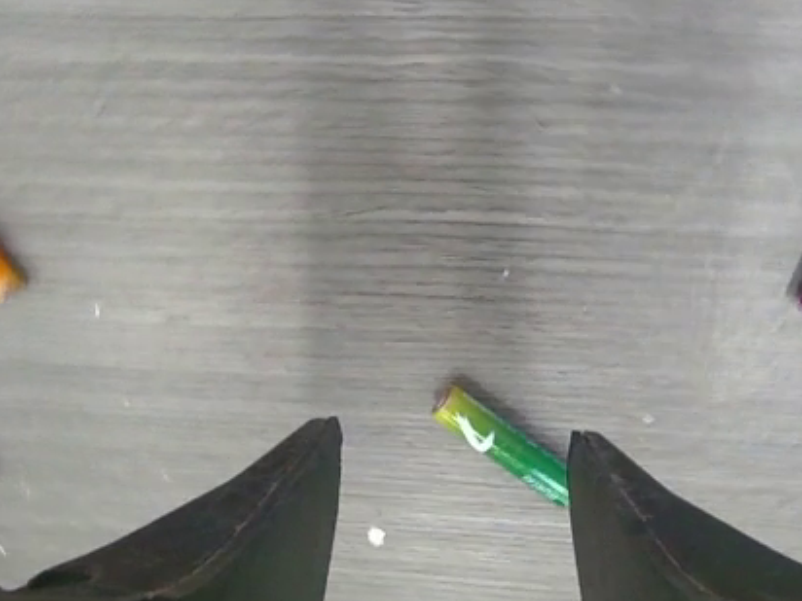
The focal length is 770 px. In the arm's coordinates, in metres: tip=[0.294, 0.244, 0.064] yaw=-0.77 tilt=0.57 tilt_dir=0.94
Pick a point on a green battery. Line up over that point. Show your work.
Green battery: at (456, 409)
Going straight down, the gripper lands at: (471, 364)
Gap right in the image ≈ -0.003 m
Gap up in the image ≈ -0.010 m
Image right, in the arm's axes = (cos(yaw), sin(yaw)) = (cos(-0.77), sin(-0.77)) = (0.718, -0.696)
Image up, in the arm's axes = (-sin(yaw), cos(yaw)) = (0.696, 0.718)
Move = gap right * image right + gap up * image up = -0.003 * (0.718, -0.696) + (-0.010) * (0.696, 0.718) = (-0.009, -0.005) m
Target = tip + move = (0.294, 0.244) + (-0.009, -0.005) = (0.285, 0.239) m
Distance to move = sqrt((-0.009)^2 + (-0.005)^2) = 0.010 m
Already lined up (within 0.02 m)? 0.010 < 0.02, so yes
